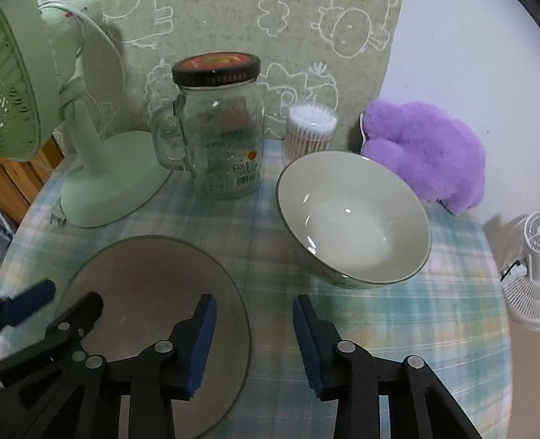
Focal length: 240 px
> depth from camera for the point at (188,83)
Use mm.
About 146 millimeters from the camera.
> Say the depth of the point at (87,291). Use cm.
It's roughly 11.4 centimeters from the lens.
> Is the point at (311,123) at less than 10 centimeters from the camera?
no
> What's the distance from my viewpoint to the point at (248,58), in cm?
Roughly 16.2 centimeters from the viewpoint.
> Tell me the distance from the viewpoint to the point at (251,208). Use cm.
Somewhere near 24.4 centimeters.
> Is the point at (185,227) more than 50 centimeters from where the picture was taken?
no
